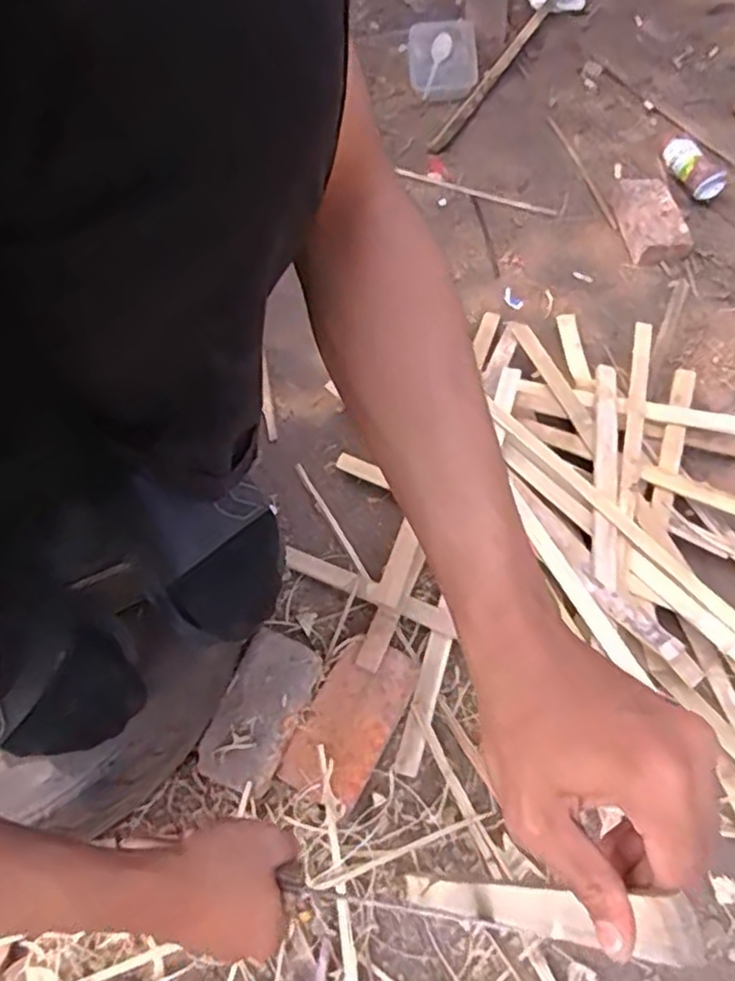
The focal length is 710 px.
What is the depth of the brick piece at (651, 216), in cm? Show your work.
Edge pixels: (622, 178), (658, 262)
Actual size ≈ 14.6 cm
Size in the image = √((658 - 622)² + (262 - 178)²) = 91 px
Depth = focal length × actual size / size in the image = 710 × 14.6 / 91 = 113.9 cm
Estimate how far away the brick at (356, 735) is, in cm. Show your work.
Edge pixels: (396, 649), (318, 796)
Actual size ≈ 17.7 cm
Size in the image = √((396 - 318)² + (796 - 649)²) = 166 px
Depth = focal length × actual size / size in the image = 710 × 17.7 / 166 = 75.7 cm
